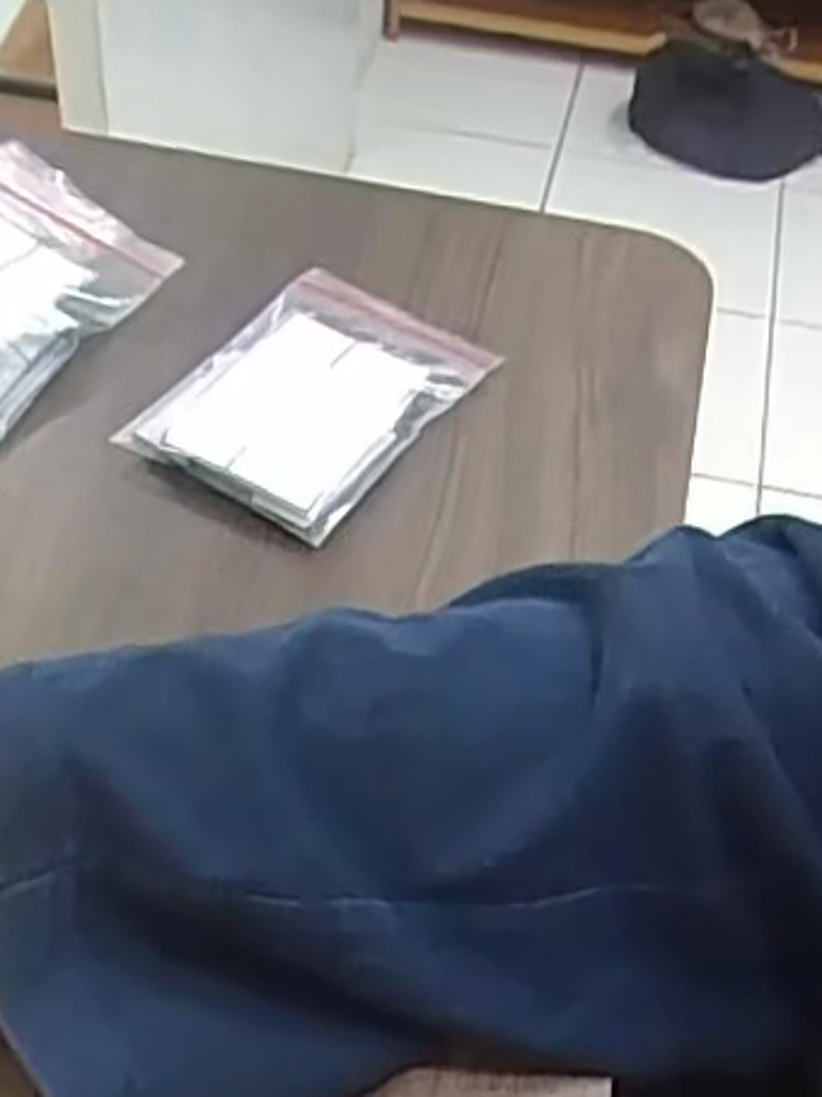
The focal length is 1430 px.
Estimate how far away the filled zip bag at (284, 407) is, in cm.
41.9
